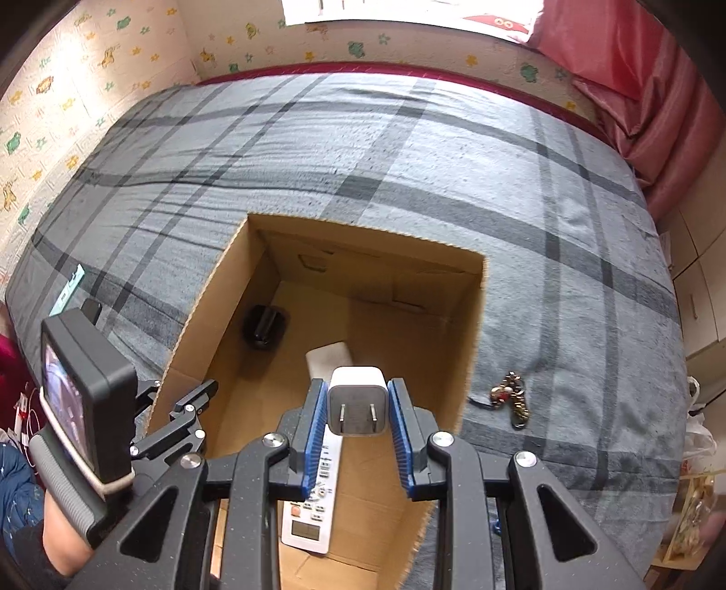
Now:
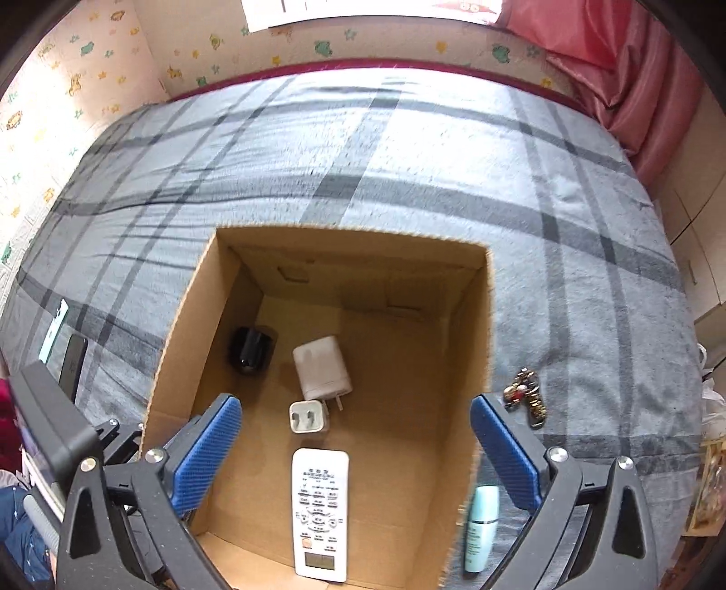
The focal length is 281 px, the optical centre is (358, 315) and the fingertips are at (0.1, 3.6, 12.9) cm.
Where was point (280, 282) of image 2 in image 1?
[299, 268]
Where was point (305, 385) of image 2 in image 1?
[311, 365]
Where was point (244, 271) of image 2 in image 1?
[268, 255]
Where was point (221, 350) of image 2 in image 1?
[238, 324]
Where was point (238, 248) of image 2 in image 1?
[266, 233]
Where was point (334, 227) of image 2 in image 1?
[353, 224]
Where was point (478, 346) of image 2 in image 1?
[466, 345]
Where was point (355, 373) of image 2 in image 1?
[358, 359]
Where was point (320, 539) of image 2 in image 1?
[308, 508]
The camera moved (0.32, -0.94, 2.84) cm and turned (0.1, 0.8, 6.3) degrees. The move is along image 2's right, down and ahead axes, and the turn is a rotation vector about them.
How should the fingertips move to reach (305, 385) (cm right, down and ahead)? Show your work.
Same point in image 1: (311, 365)
Lens distortion: too large to triangulate
Depth by eye: about 23.0 cm
Right of the camera: about -4.5 cm
Down from the camera: about 6.0 cm
Offset = (right, down, depth) - fingertips = (-4.5, 6.0, 23.0) - (0.1, 3.6, 12.9) = (-4.6, 2.4, 10.1) cm
Would closing now pinch that exact spot? no
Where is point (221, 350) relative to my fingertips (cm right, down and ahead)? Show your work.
Same point in image 1: (238, 324)
Lens distortion: too large to triangulate
Depth by eye: about 23.3 cm
Right of the camera: about -12.5 cm
Down from the camera: about 3.2 cm
Offset = (right, down, depth) - fingertips = (-12.5, 3.2, 23.3) - (0.1, 3.6, 12.9) = (-12.6, -0.4, 10.4) cm
Would closing now pinch that exact spot? no
